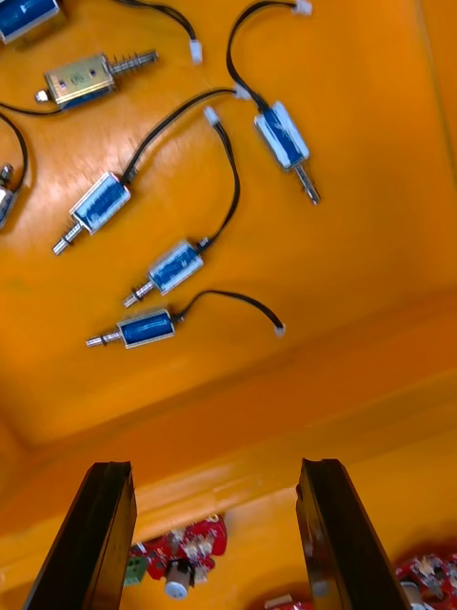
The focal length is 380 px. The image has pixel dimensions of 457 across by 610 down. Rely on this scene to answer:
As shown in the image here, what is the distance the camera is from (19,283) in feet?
0.697

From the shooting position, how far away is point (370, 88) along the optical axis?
7.42 inches

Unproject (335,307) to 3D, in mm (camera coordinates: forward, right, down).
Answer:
(217, 67, 6)

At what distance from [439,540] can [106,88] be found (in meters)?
0.360

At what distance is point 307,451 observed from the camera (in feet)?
0.553

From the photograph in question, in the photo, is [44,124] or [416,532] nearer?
[44,124]

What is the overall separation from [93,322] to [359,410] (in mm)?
151

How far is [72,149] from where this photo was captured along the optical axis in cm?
19.4

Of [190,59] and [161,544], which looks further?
[161,544]

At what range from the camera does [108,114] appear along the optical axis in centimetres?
19.1

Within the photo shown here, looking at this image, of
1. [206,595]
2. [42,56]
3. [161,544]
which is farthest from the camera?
[206,595]

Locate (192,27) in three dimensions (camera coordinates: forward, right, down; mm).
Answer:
(180, -13, -131)

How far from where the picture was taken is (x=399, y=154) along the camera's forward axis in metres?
0.197

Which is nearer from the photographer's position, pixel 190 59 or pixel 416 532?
pixel 190 59

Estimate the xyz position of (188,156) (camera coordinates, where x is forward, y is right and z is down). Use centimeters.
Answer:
(19.7, -1.7, -7.3)

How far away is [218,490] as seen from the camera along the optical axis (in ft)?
0.575

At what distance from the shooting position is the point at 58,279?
0.212 metres

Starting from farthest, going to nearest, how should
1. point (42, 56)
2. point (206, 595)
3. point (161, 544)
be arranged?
point (206, 595)
point (161, 544)
point (42, 56)

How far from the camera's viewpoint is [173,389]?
23.1 cm

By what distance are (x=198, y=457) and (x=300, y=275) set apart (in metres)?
0.111

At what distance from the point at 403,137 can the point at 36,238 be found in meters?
0.204

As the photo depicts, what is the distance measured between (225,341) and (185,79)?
0.467 feet

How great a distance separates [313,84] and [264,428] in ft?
0.577
